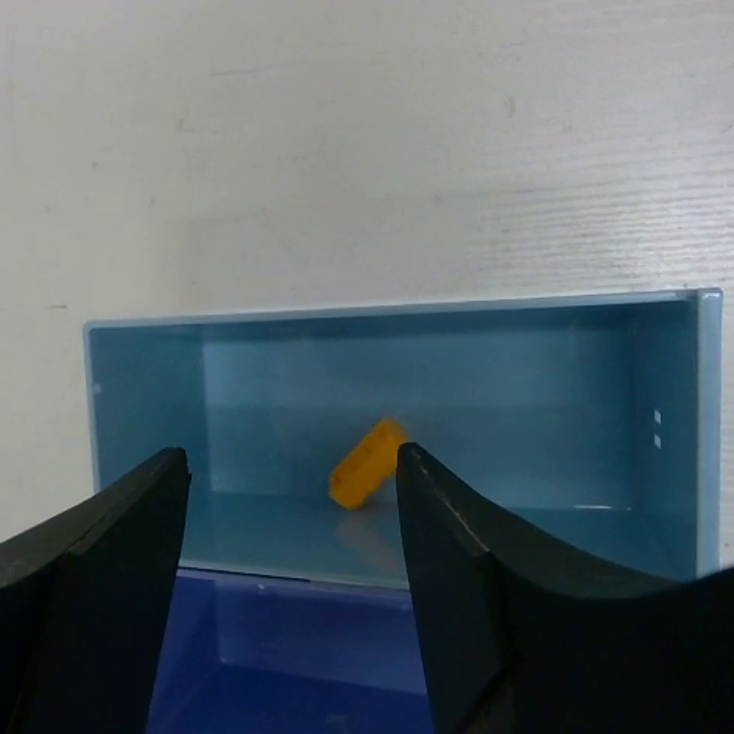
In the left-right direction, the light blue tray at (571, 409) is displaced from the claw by 9.2 cm to the right.
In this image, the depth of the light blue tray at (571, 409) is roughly 20.6 cm.
